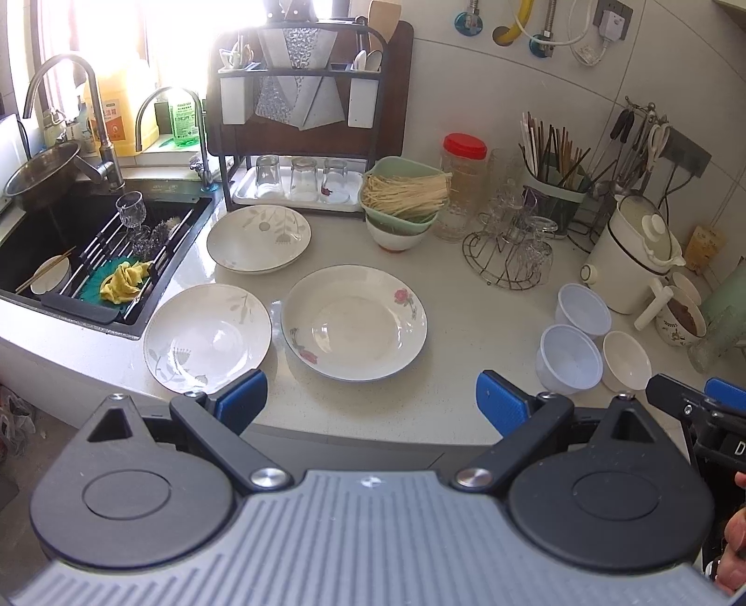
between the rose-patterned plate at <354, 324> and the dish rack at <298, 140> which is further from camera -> the dish rack
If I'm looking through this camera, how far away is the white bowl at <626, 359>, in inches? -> 20.1 in
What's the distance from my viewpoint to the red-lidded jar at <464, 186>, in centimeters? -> 58.9 cm
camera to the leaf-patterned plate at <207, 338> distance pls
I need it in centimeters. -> 46.6 cm
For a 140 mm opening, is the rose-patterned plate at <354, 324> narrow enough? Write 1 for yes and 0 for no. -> 0
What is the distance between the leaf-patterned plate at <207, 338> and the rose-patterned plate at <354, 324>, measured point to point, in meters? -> 0.218 m
